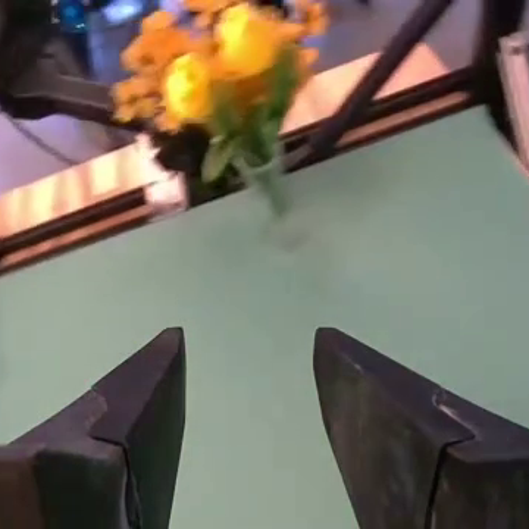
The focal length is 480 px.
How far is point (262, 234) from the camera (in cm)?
58.2
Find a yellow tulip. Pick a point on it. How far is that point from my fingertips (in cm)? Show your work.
Where the fingertips would meet: pixel (250, 352), depth ≈ 11.0 cm
Yellow tulip: pixel (187, 88), depth ≈ 33.6 cm
Forward = object depth - fingertip depth = 33.6 - 11.0 = 22.6 cm
Right of the fingertips ≈ -2.3 cm
Down from the fingertips ≈ -14.6 cm
Total distance = √(forward² + right² + down²) = √(22.6² + (-2.3)² + (-14.6)²) = 27.0 cm
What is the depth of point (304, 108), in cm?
66.9
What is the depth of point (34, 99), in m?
0.409
